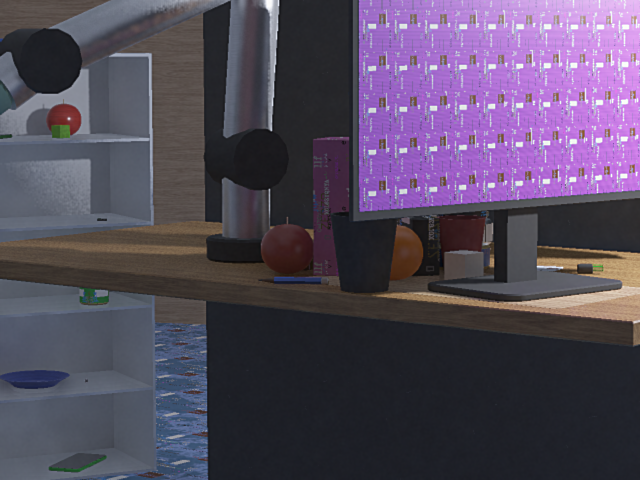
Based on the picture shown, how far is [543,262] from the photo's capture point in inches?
111.99

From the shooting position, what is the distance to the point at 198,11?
9.207ft

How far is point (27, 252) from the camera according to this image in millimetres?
3010

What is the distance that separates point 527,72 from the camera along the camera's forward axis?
250.2cm

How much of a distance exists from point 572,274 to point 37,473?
201.2 centimetres

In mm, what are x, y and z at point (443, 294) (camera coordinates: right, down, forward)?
(159, 70, 2488)

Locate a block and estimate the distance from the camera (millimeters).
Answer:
(463,264), 2614 millimeters

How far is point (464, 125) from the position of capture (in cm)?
243.7

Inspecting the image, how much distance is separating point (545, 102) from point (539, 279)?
0.234 m

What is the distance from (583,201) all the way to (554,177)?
67 millimetres

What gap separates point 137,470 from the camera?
170.84 inches

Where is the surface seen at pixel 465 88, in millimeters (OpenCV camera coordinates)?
(183, -191, 2433)

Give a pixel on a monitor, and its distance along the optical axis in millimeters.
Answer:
(494, 121), 2470 millimeters

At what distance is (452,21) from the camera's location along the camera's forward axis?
7.908ft

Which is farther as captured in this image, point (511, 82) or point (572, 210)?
point (572, 210)

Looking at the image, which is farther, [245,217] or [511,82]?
[245,217]

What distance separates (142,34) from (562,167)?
64.1 cm

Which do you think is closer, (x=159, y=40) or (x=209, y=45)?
(x=209, y=45)

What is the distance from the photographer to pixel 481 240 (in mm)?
2685
